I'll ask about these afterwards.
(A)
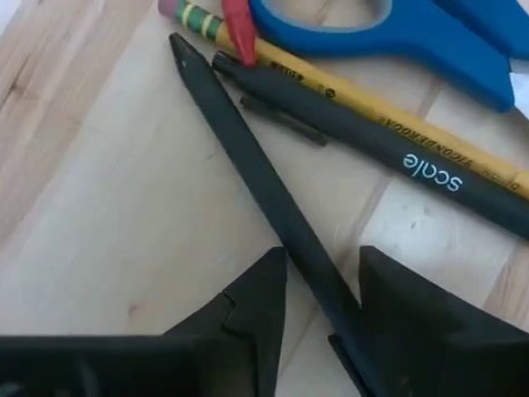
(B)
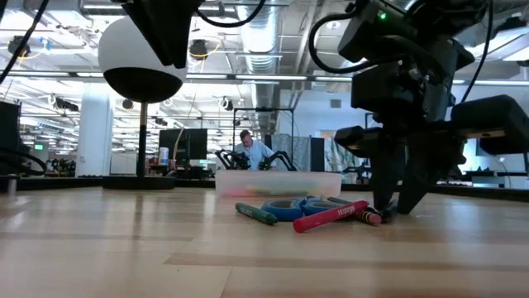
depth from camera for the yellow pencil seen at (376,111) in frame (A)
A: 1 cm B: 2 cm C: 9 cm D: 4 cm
C
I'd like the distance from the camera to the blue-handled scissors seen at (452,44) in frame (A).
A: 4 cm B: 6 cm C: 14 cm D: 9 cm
D
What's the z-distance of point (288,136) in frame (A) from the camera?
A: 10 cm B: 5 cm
A
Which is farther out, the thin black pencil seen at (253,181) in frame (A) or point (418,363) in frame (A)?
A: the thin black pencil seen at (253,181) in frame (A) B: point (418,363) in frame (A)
A
